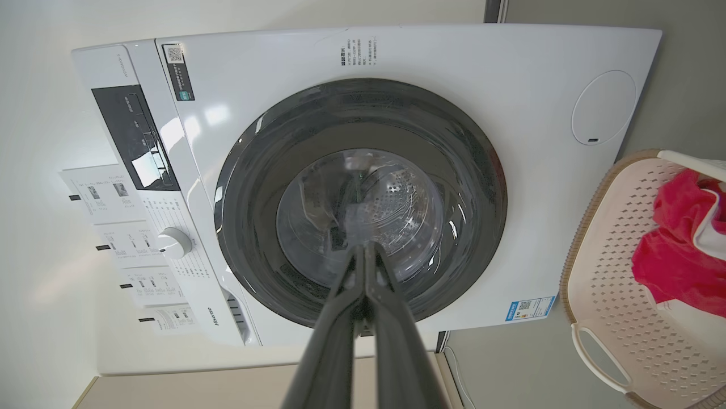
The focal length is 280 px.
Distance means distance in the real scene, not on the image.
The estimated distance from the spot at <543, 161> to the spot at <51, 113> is 1.225 m.
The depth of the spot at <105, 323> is 1.166 m.
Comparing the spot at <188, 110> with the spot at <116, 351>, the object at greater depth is the spot at <116, 351>.
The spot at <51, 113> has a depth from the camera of 0.740 m.
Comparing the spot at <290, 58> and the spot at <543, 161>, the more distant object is the spot at <543, 161>.
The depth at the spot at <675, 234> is 0.330 m.
